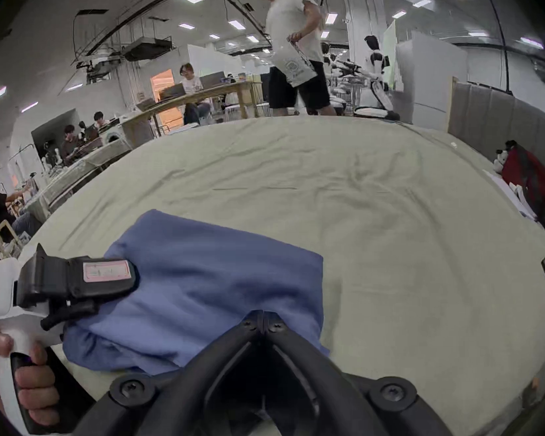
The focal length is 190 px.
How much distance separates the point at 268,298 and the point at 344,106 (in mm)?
3987

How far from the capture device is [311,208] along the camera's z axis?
252 mm

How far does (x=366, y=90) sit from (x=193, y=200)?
372.3 cm

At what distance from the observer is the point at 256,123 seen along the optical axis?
0.805 meters

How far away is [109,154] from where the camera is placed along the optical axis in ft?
4.500

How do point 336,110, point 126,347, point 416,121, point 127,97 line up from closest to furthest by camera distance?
1. point 126,347
2. point 416,121
3. point 336,110
4. point 127,97

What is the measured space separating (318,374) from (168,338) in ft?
0.334

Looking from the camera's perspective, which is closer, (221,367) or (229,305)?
(221,367)

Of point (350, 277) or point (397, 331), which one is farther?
point (350, 277)

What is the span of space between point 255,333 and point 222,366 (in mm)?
24

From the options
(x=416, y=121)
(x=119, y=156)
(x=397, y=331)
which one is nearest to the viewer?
(x=397, y=331)

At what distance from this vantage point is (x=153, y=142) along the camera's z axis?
988 millimetres

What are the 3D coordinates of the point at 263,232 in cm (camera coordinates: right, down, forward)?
(-1.1, 1.8, 22.2)

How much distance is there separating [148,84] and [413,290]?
28.999 feet

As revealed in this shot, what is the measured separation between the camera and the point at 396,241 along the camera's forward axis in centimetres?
18.9

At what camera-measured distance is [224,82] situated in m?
1.652

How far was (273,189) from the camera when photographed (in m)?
0.299

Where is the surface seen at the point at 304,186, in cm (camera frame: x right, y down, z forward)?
(5.1, -5.0, 29.7)

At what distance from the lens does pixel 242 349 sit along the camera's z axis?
0.071 meters

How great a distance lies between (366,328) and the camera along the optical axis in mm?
123

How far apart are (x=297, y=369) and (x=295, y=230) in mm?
166

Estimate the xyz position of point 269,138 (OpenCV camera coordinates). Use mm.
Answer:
(-7, -249, 555)

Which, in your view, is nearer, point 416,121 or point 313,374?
point 313,374
